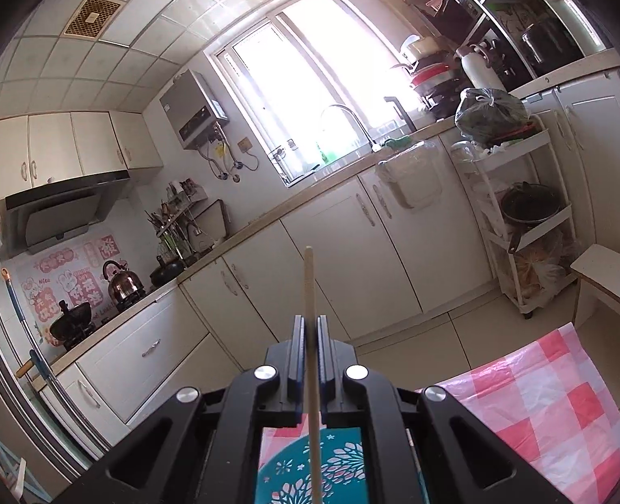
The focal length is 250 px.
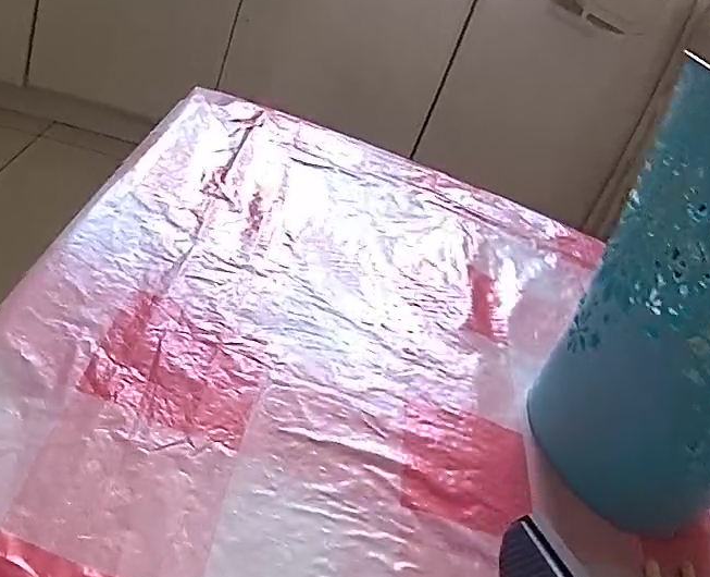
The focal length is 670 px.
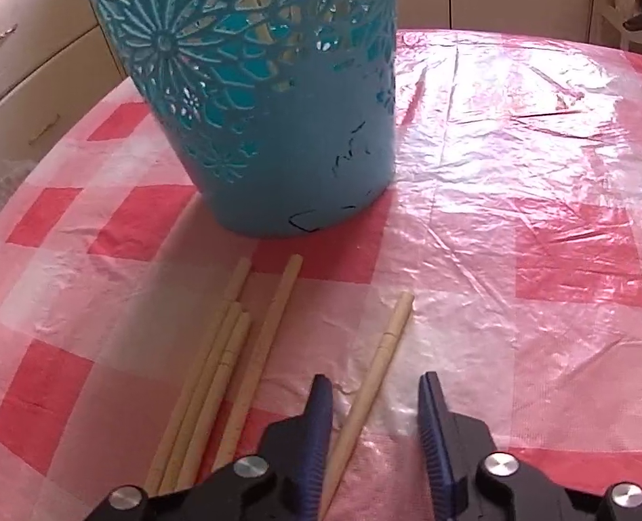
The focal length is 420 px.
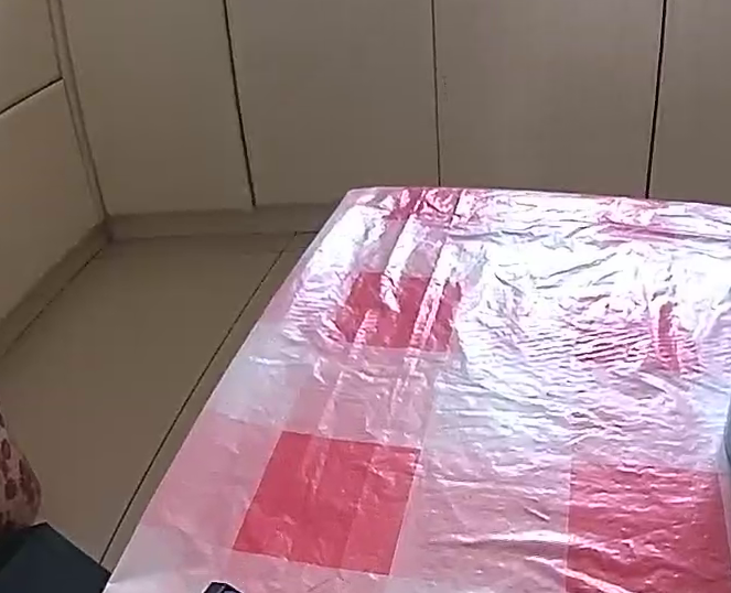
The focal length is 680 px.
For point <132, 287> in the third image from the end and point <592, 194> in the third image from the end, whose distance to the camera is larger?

point <592, 194> in the third image from the end

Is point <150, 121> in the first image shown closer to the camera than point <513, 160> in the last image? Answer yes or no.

No.

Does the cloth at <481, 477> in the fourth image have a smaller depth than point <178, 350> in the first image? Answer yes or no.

Yes.

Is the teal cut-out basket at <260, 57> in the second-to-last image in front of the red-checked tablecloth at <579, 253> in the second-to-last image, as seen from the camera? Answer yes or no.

Yes.

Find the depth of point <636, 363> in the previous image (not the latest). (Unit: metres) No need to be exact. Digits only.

0.11

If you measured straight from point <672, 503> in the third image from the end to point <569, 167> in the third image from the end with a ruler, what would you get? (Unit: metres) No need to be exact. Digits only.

1.06

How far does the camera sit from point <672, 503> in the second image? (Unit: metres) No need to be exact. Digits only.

0.23

